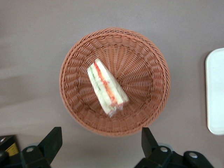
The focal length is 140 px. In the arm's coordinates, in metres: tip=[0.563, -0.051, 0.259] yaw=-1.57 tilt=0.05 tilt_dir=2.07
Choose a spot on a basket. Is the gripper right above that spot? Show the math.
Basket: at (143, 77)
Going straight down, the gripper lands at: (109, 98)
Offset right in the picture ≈ 0.090 m
Offset up in the picture ≈ 0.032 m
Picture right, in the arm's axes = (cos(yaw), sin(yaw)) = (cos(-1.57), sin(-1.57)) = (0.001, -1.000)
Picture up, in the arm's axes = (-sin(yaw), cos(yaw)) = (1.000, 0.001)
Move = offset right × picture right + offset up × picture up = 0.090 × (0.001, -1.000) + 0.032 × (1.000, 0.001) = (0.032, -0.090) m
Goal = tip + move = (0.563, -0.051) + (0.032, -0.090) = (0.595, -0.141) m
Length of the move = √(0.032² + (-0.090)²) = 0.096 m
Lined up (within 0.02 m)? 0.096 ≥ 0.02, so no
